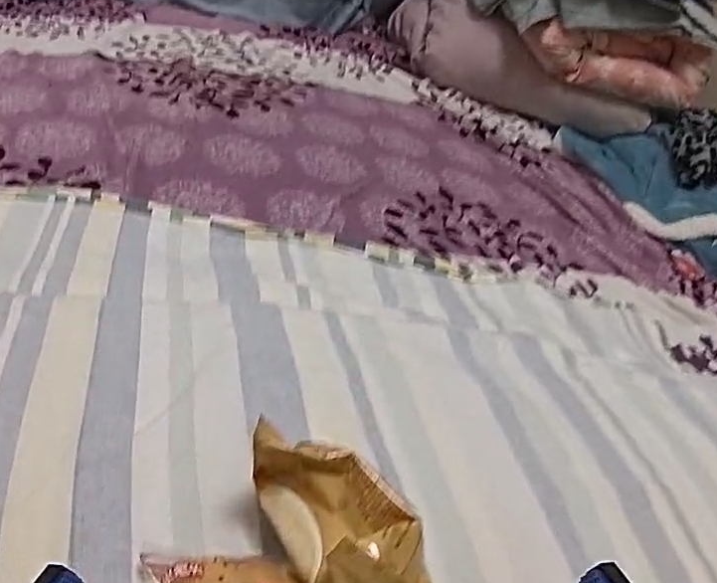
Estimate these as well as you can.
[INFO] the purple floral cover at (x=134, y=117) camera range: 72.3 centimeters
[INFO] closer to viewer point (x=471, y=374) vs the crumpled gold pack at (x=343, y=525): the crumpled gold pack at (x=343, y=525)
[INFO] less depth (point (x=635, y=379) vs point (x=261, y=183)): point (x=635, y=379)
[INFO] viewer distance to point (x=402, y=141): 94.1 centimeters
[INFO] distance from the crumpled gold pack at (x=343, y=525) to the purple floral cover at (x=134, y=117): 65.3 centimeters
